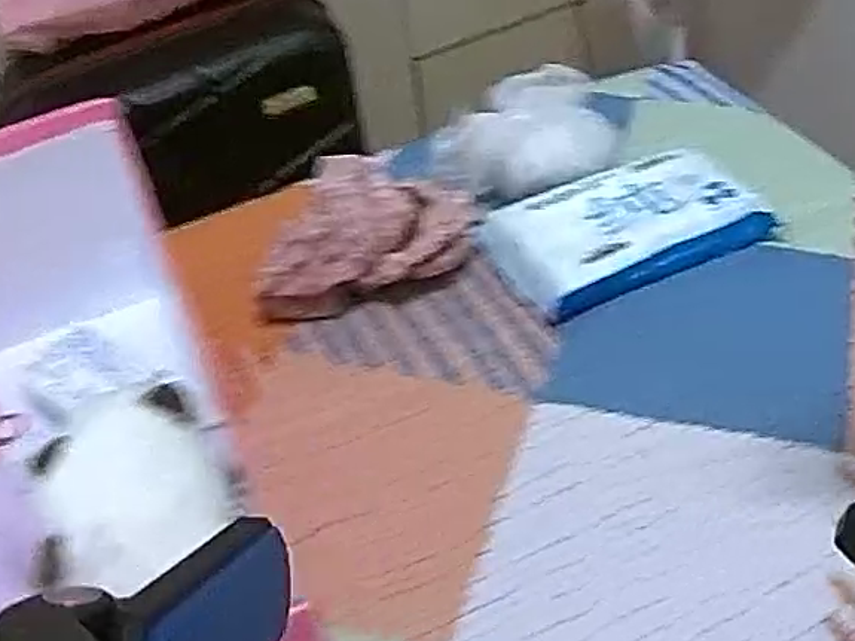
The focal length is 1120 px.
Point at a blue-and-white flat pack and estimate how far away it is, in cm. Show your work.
Position in the image: (646, 229)
Opposite edges: (502, 277), (736, 181)
Apparent size = √((736 − 502)² + (277 − 181)²) = 253 px
True size ≈ 11.8 cm
Depth = focal length × true size / apparent size = 1120 × 11.8 / 253 = 52.2 cm
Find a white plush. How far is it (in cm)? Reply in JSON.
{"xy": [133, 478], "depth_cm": 33.3}
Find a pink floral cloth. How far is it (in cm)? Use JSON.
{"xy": [363, 237], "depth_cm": 46.4}
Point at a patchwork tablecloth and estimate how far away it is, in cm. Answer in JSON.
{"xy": [660, 490], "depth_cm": 41.3}
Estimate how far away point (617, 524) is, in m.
0.40
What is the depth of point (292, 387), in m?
0.46
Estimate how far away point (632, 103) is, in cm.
63.0
